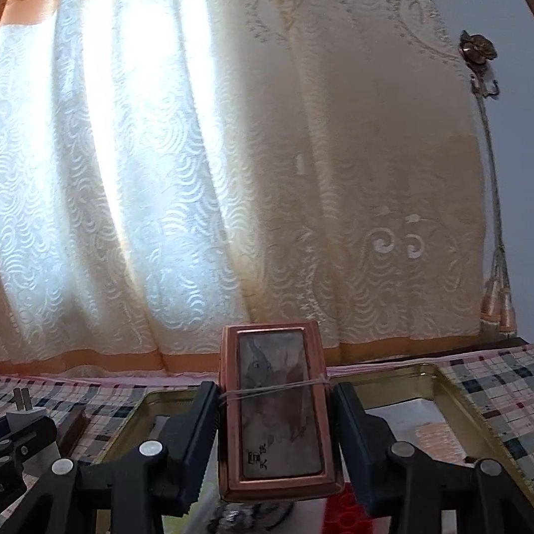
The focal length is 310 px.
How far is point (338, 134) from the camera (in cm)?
28.8
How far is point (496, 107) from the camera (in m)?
0.306
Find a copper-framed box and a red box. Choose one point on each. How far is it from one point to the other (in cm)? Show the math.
Copper-framed box: at (246, 368), depth ≈ 11.8 cm
Red box: at (347, 531), depth ≈ 14.5 cm
Offset in the image plane ≈ 12.2 cm
Depth offset = 14.5 - 11.8 = 2.7 cm
Straight-line distance = √(offset in the image plane² + depth offset²) = √(12.2² + 2.7²) = 12.5 cm
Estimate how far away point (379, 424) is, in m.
0.085
